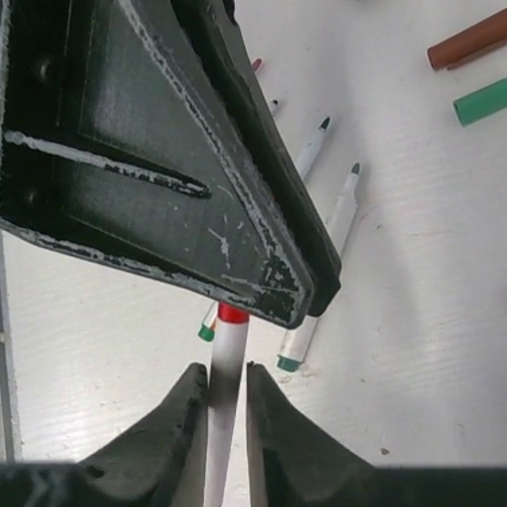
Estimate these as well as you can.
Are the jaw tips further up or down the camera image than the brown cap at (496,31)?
down
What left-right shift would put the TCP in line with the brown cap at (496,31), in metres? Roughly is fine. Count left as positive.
-0.12
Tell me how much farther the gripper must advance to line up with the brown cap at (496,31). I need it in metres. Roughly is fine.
0.17
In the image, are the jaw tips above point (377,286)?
no
